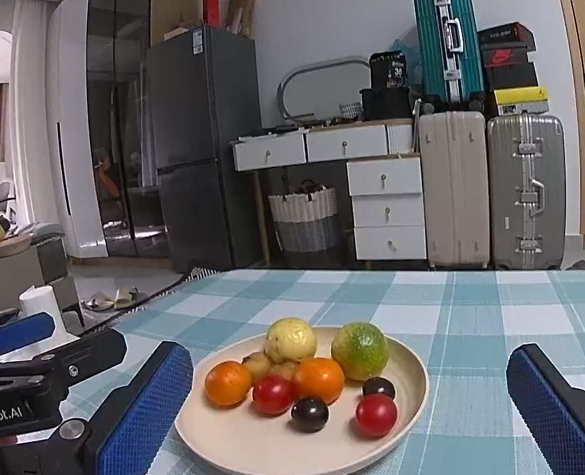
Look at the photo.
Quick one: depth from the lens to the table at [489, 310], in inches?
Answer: The camera is 15.9 in from the table at [489, 310].
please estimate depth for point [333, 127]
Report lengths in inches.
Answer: The camera is 72.3 in from point [333, 127].
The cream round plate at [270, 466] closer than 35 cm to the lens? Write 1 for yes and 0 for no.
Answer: 1
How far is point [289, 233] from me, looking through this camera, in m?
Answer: The depth is 2.052 m.
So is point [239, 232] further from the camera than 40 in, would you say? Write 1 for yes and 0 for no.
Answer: 1
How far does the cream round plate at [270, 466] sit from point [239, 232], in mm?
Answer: ~2089 mm
